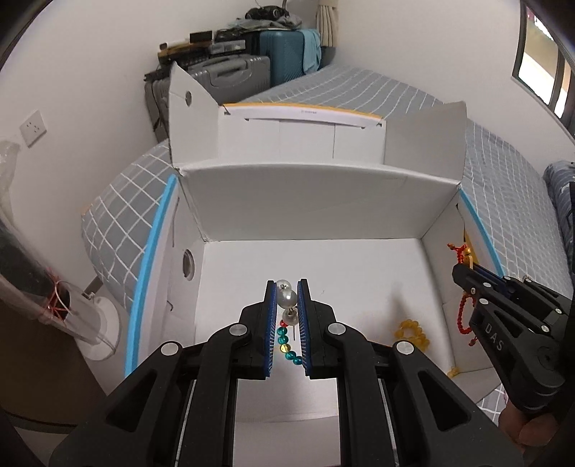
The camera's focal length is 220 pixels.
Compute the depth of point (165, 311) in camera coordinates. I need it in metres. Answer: ~0.152 metres
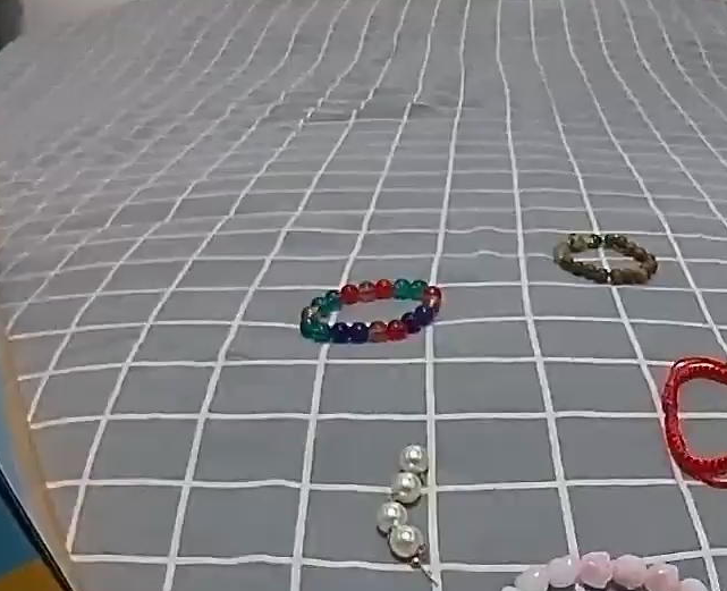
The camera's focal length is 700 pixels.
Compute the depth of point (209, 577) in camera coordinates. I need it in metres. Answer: ~0.229 metres
